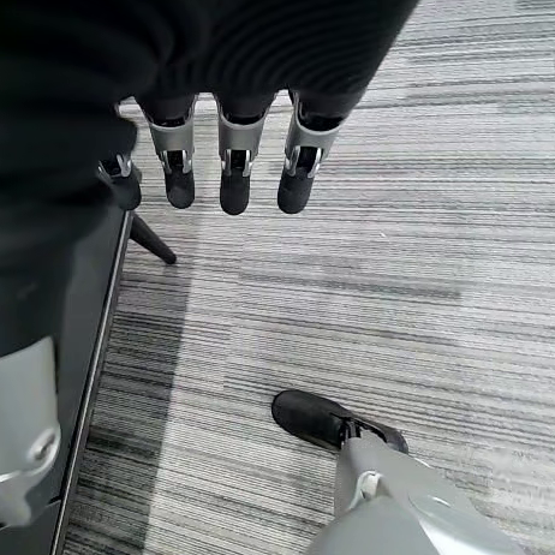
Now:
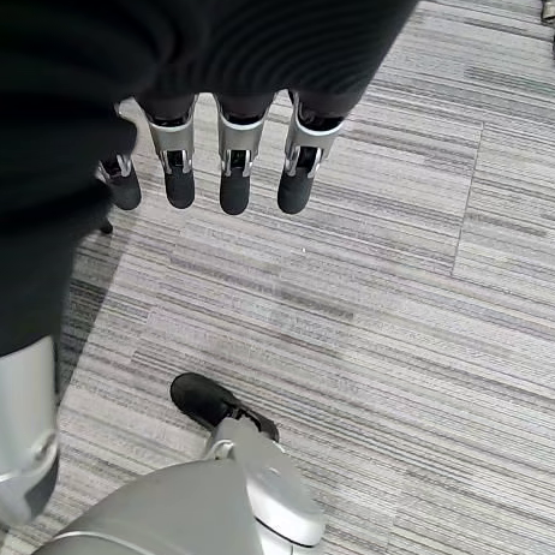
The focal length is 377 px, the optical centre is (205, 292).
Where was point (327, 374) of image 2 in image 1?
[445, 365]
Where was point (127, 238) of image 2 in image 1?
[192, 263]
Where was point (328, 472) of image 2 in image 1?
[474, 477]
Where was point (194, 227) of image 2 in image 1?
[256, 238]
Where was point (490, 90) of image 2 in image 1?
[551, 16]
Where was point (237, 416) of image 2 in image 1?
[356, 431]
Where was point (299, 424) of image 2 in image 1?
[426, 427]
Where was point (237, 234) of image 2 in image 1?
[304, 235]
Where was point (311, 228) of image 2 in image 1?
[386, 210]
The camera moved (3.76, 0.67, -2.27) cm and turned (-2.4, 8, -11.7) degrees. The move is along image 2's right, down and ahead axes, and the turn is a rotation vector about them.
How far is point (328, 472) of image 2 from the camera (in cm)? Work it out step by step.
In image 1: (474, 477)
Lens distortion: small
Without the rotation = (474, 477) rotated by (2.4, -8, 11.7) degrees = (361, 485)
Disparity in x = 361 - 328 = 33 px
Pixels from centre = 361 - 205 = 156 px
Depth = (focal length · move right - pixels from centre · move ahead) / disparity = (377 · 3.76 - 156 · (-2.27)) / 33 = (1417.52 - (-354.12)) / 33 = 1771.64 / 33 = 53.7 cm
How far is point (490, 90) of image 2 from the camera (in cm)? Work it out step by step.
In image 1: (551, 16)
Lens distortion: too large to triangulate
Depth ≈ 65.9 cm
